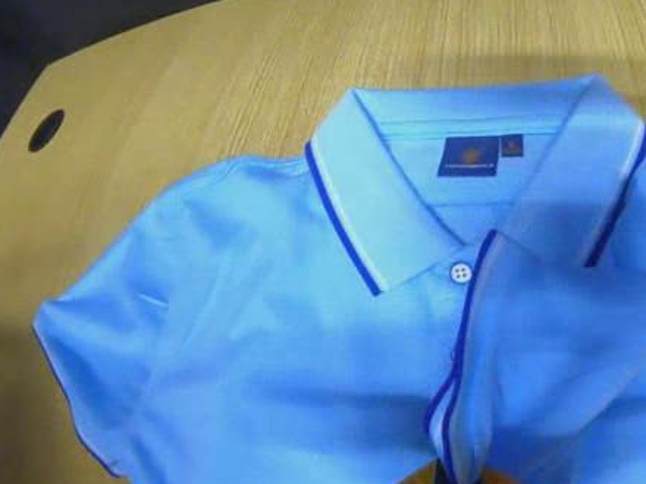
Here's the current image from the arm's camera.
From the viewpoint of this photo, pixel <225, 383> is 220 mm away.
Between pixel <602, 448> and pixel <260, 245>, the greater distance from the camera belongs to pixel <260, 245>.
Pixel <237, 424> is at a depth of 208 mm.
